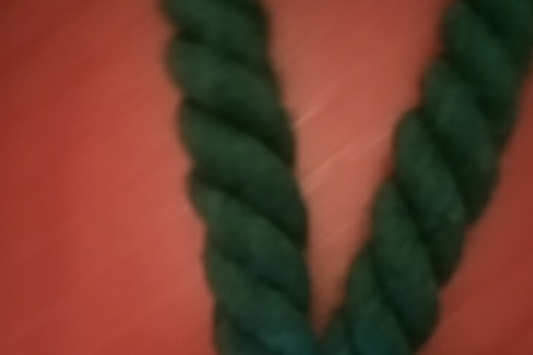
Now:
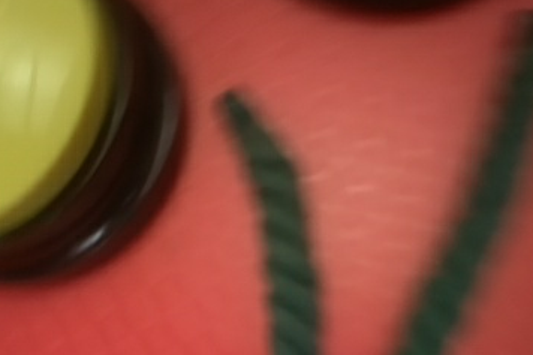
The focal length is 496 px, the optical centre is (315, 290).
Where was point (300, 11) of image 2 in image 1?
out of view
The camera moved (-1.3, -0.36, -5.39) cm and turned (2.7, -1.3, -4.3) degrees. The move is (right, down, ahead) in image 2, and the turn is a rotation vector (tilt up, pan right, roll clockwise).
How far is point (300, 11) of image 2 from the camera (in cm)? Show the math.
Same point in image 1: out of view, so can't triangulate
Estimated depth ≈ 13.4 cm
